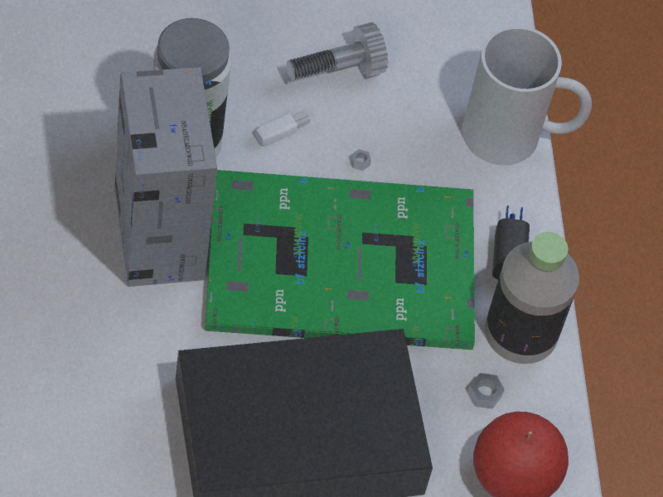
1. What's the depth to the mug at [512, 112]?
(A) 3.90 metres
(B) 2.14 metres
(C) 1.18 metres
(B) 2.14 metres
2. Looking at this photo, what's the depth of the box at [304, 418]?
(A) 2.00 metres
(B) 12.61 metres
(C) 6.82 metres
(D) 3.69 metres
(A) 2.00 metres
3. Is it more than 4.5 metres from the camera to the point at [290, 291]?
(A) No
(B) Yes
(A) No
4. i need the depth for the book at [341, 258]
(A) 2.13 metres
(B) 0.65 metres
(C) 1.18 metres
(A) 2.13 metres
5. How far are the book at [341, 258] and the nut at [488, 383] from each other?
(A) 0.27 metres
(B) 0.17 metres
(C) 0.11 metres
(B) 0.17 metres
